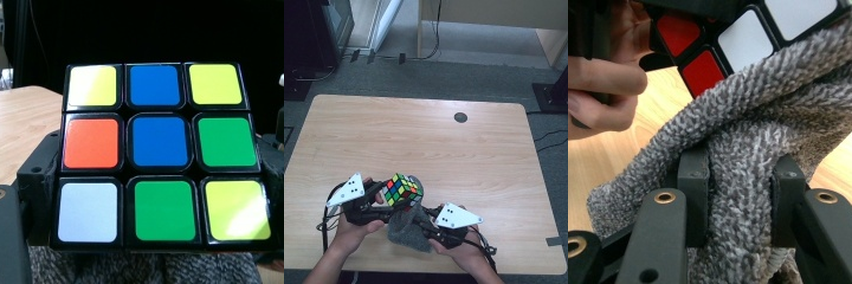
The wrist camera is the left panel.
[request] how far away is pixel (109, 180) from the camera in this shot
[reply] The camera is 3.2 in from pixel (109, 180).
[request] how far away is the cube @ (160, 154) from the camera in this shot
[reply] The camera is 3.3 in from the cube @ (160, 154).
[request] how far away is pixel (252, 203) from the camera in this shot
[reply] The camera is 3.1 in from pixel (252, 203).
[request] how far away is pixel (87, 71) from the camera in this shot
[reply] The camera is 3.7 in from pixel (87, 71).
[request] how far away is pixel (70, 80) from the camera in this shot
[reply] The camera is 3.7 in from pixel (70, 80).
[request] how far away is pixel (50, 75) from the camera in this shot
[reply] The camera is 56.3 in from pixel (50, 75).
